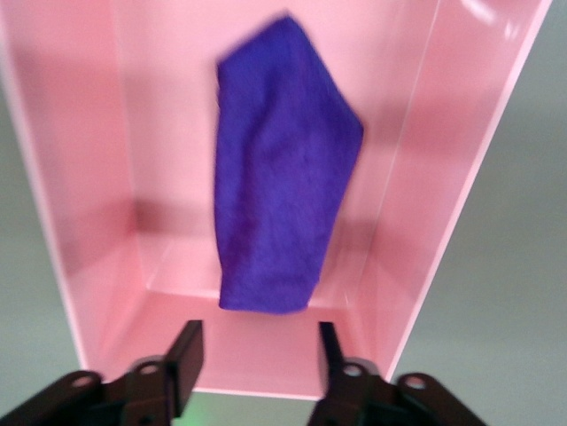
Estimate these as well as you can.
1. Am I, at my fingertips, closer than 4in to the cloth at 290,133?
No
